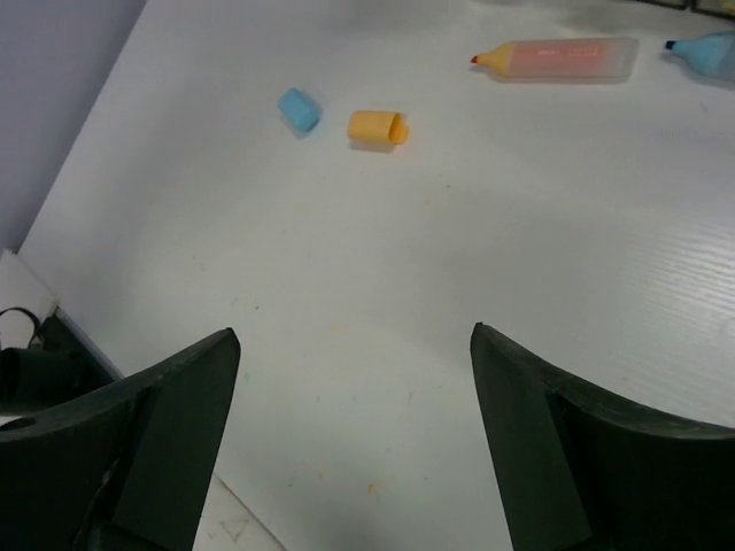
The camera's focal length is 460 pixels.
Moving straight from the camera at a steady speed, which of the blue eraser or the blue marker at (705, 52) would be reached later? the blue eraser
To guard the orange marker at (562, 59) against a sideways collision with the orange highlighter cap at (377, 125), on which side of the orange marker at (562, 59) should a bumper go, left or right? left
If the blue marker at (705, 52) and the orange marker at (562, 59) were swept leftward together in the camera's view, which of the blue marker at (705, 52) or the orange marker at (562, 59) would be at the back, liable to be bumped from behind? the blue marker
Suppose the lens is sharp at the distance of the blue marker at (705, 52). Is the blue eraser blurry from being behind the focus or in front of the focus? behind the focus
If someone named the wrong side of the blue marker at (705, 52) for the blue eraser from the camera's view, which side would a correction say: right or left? left
